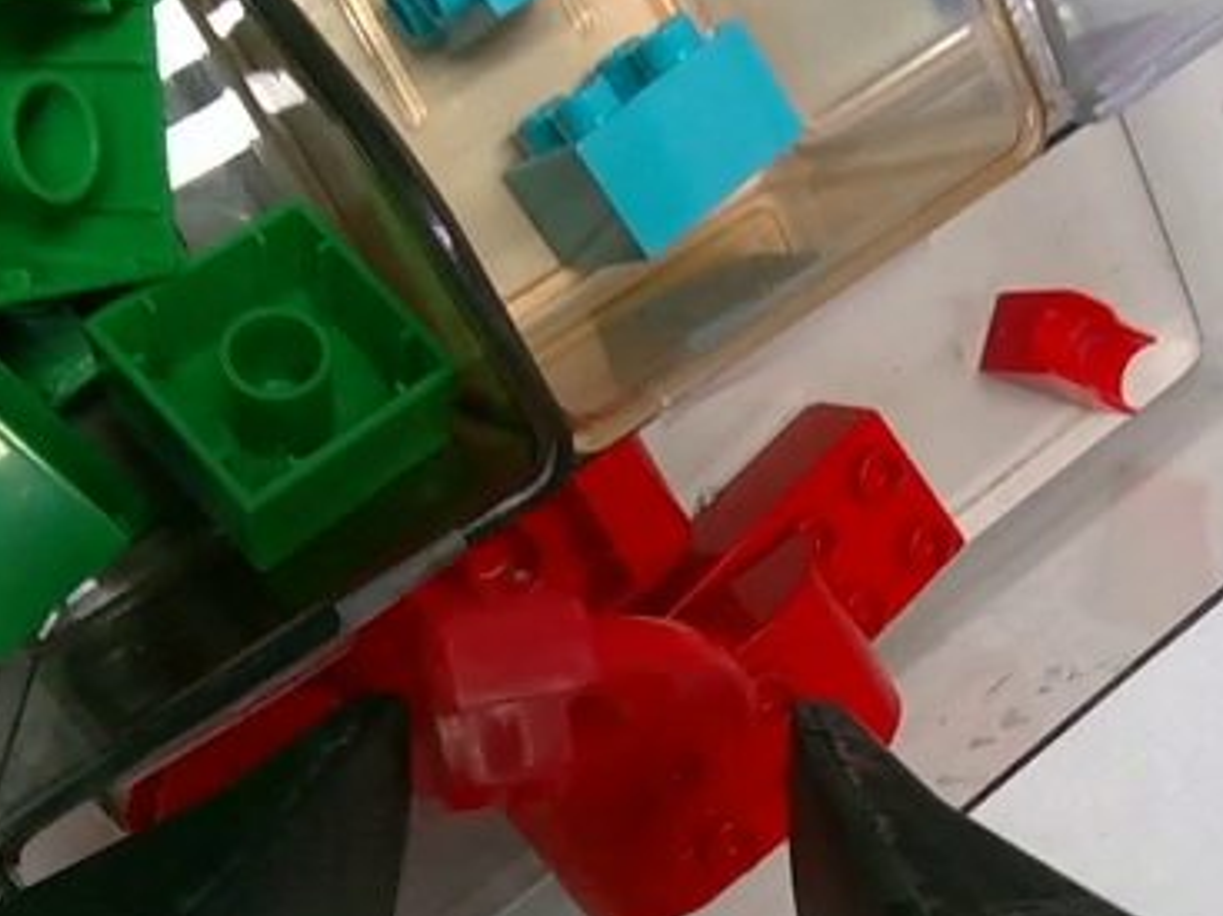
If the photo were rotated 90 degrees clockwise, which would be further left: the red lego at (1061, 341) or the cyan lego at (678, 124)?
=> the red lego
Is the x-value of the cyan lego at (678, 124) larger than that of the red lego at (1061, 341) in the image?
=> no
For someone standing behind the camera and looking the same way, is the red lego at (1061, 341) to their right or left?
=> right
